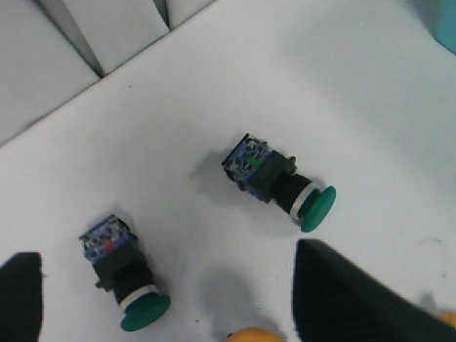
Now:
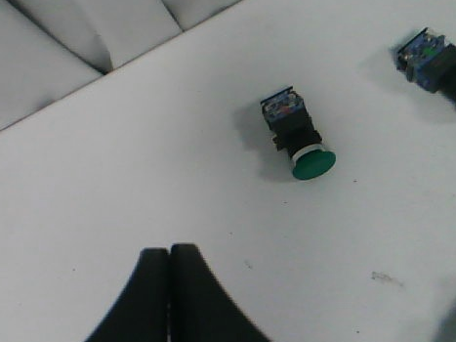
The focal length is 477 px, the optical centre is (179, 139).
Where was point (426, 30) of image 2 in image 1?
[247, 136]
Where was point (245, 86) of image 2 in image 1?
[67, 210]
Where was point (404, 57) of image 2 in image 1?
[229, 168]
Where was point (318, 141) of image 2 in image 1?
[150, 280]
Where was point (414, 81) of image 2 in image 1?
[247, 190]
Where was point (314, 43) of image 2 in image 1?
[140, 152]
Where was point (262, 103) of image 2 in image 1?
[81, 238]
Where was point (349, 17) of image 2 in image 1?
[173, 119]
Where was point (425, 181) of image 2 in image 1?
[271, 311]
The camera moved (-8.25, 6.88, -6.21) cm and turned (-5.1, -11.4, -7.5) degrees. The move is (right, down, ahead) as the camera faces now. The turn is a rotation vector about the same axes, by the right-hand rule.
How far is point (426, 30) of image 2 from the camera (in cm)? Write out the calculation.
In image 1: (247, 136)
Lens distortion: small
Corrected for the turn = (247, 136) rotated by (5.1, 11.4, 7.5) degrees = (351, 108)
Shift in y = 108 - 30 = 78 px
Pixels from centre = 108 - 139 = -31 px
Depth = (focal length * move down - pixels from centre * move ahead) / shift = (477 * 6.88 - (-31) * (-6.21)) / 78 = (3281.76 - 192.51) / 78 = 3089.25 / 78 = 39.6 cm
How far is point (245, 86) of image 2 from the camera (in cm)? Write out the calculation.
In image 1: (67, 210)
Lens distortion: small
Corrected for the turn = (67, 210) rotated by (5.1, 11.4, 7.5) degrees = (159, 157)
Shift in x = 159 - 245 = -86 px
Pixels from centre = 159 - 179 = -20 px
Depth = (focal length * move right - pixels from centre * move ahead) / shift = (477 * (-8.25) - (-20) * (-6.21)) / (-86) = (-3935.25 - 124.2) / (-86) = -4059.45 / (-86) = 47.2 cm
